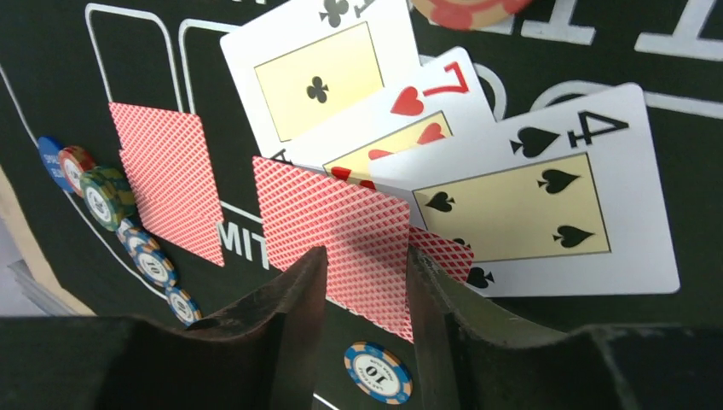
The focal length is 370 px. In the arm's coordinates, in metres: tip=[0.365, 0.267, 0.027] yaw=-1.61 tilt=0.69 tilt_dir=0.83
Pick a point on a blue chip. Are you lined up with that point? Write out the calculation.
Blue chip: at (49, 145)
Going straight down, the gripper lands at: (383, 258)
Error right in the picture ≈ -0.301 m
Error up in the picture ≈ 0.016 m
Picture right, in the arm's axes = (cos(yaw), sin(yaw)) = (cos(-1.61), sin(-1.61)) = (-0.039, -0.999)
Picture up, in the arm's axes = (-sin(yaw), cos(yaw)) = (0.999, -0.039)
Move = error right × picture right + error up × picture up = -0.301 × (-0.039, -0.999) + 0.016 × (0.999, -0.039) = (0.028, 0.300) m
Target = tip + move = (0.365, 0.267) + (0.028, 0.300) = (0.393, 0.567) m
Length of the move = √(0.028² + 0.300²) = 0.301 m
Lined up (within 0.02 m)? 0.301 ≥ 0.02, so no
